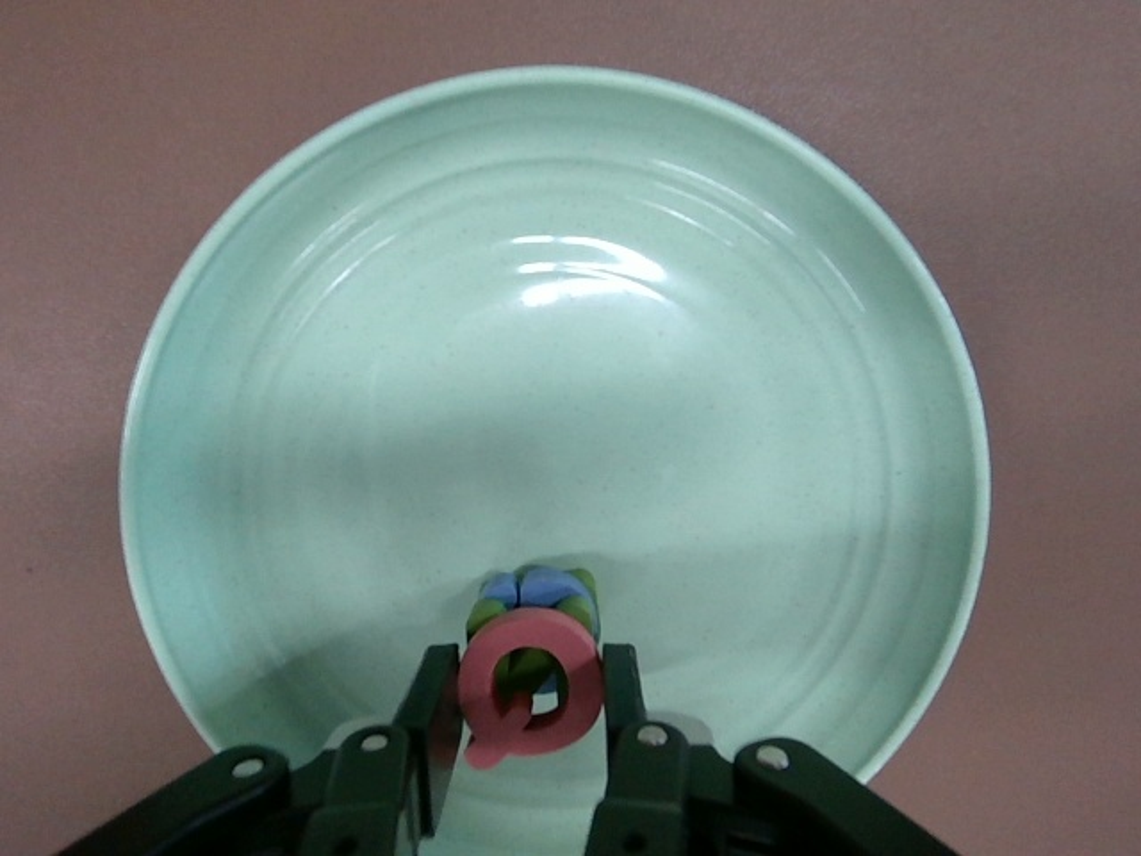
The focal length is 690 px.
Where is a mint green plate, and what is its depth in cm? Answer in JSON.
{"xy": [573, 316], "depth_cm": 16.9}
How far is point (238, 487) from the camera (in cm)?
17.1
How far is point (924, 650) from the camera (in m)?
0.162
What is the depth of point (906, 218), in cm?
17.0
